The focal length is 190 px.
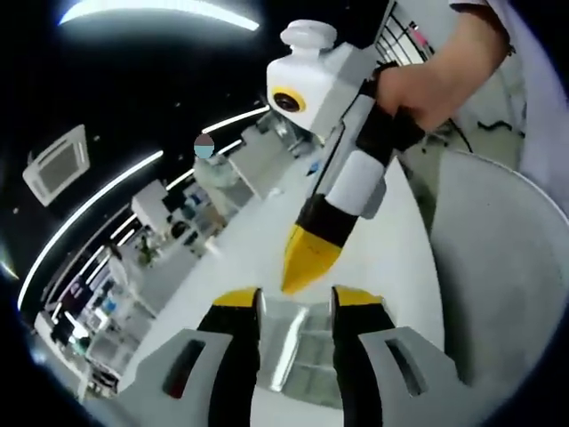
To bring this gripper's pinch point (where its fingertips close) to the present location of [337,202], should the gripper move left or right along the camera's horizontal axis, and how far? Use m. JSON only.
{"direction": "right", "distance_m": 0.027}

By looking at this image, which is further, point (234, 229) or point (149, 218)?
point (149, 218)

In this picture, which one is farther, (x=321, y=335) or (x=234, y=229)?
(x=234, y=229)

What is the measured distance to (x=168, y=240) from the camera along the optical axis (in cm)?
334.3

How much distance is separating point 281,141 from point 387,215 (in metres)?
1.50

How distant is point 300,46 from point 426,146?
8.370ft

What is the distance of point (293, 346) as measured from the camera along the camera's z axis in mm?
223

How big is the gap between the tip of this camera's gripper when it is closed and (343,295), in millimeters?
44

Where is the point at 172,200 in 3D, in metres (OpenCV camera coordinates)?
(-2.479, -0.143, 3.373)

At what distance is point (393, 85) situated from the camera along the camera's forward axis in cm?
9.8

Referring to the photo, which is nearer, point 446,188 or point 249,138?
point 446,188

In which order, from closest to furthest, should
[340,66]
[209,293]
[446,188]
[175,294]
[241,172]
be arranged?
[340,66] < [446,188] < [209,293] < [175,294] < [241,172]

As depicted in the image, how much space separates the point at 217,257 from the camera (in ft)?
3.02

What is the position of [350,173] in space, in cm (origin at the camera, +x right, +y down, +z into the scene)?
(3.1, -1.8, 9.5)

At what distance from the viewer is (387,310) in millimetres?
229

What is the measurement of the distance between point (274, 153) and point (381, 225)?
1.30 meters

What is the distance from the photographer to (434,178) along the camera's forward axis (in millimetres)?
1415

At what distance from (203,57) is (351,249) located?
3.52 meters

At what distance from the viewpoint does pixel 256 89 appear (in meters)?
4.27

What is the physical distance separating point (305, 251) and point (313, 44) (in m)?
0.14

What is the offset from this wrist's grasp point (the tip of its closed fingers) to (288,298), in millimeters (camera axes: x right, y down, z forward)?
(-4, 151, 262)

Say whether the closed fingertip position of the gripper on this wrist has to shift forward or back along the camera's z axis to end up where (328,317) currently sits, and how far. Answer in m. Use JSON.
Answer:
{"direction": "forward", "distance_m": 0.112}

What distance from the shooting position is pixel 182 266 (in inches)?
40.22

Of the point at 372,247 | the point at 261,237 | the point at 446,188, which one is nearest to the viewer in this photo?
the point at 446,188

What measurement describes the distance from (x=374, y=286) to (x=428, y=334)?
135mm

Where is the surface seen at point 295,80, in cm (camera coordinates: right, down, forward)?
(0.3, -8.6, 10.8)

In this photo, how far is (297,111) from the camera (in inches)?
5.26
